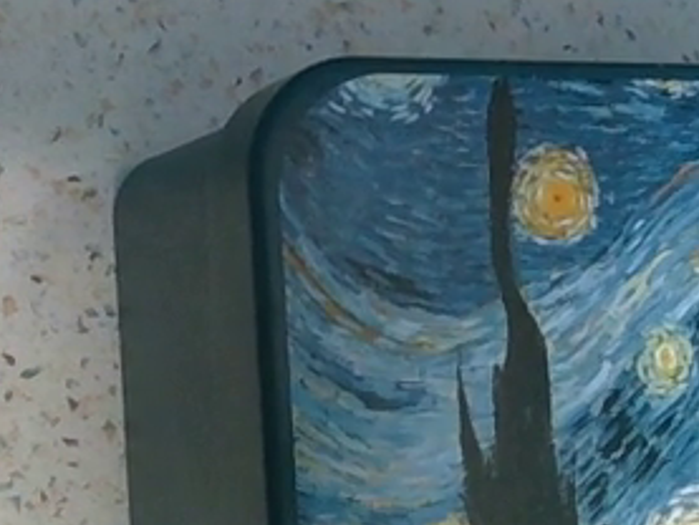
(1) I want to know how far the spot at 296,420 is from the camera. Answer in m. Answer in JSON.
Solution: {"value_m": 0.109}
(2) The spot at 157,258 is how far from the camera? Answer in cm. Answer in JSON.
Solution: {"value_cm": 14.6}
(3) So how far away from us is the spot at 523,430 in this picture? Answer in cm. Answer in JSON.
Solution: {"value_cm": 12.3}
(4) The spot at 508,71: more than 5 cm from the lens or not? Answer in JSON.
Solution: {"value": true}
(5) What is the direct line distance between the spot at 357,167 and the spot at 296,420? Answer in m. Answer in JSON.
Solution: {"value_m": 0.029}
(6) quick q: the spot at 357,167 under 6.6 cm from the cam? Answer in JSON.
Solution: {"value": false}
